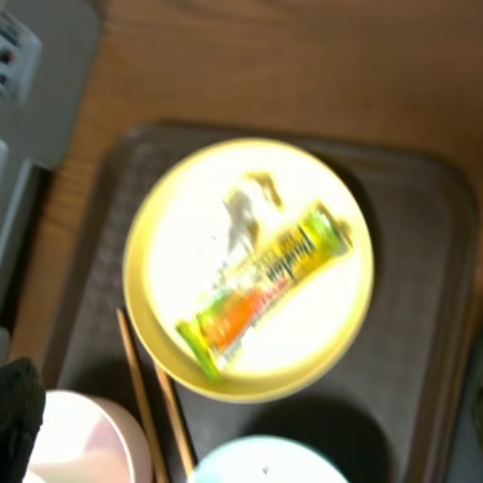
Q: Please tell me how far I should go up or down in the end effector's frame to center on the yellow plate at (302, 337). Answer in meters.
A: down by 0.116 m
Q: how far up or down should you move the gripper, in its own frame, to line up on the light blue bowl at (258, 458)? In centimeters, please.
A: down by 18.0 cm
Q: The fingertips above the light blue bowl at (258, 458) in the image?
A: yes
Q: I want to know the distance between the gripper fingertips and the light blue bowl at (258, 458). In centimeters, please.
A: ~22.2 cm
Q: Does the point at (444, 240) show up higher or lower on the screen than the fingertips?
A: higher
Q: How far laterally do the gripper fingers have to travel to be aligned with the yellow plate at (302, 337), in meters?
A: right by 0.034 m
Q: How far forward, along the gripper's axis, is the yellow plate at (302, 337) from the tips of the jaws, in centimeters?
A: ~17.5 cm
